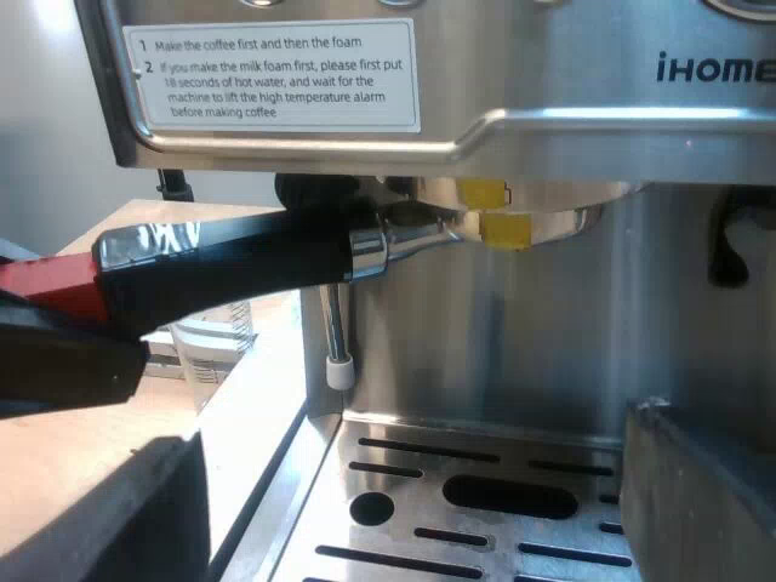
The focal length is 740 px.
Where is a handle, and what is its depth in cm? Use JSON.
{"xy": [163, 272], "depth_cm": 20.8}
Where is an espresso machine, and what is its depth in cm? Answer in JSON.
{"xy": [540, 370], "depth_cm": 32.8}
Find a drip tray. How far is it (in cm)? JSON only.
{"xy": [414, 503], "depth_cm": 31.4}
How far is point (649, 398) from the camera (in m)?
0.323
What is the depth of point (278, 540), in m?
0.305
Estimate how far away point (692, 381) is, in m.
0.314
